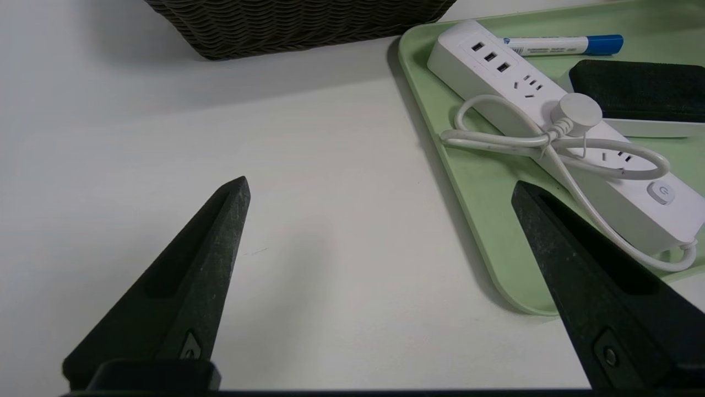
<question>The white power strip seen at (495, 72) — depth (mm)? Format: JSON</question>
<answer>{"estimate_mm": 281}</answer>
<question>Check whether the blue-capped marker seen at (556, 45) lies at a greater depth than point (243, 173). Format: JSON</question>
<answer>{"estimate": true}</answer>
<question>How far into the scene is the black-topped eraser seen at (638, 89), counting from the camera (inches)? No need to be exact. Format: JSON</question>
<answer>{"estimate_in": 11}</answer>
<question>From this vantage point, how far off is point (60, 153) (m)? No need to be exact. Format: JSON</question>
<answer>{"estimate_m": 0.26}</answer>
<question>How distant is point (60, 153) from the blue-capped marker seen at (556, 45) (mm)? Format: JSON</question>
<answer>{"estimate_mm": 423}</answer>
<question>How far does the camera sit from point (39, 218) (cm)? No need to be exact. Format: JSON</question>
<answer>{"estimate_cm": 23}</answer>
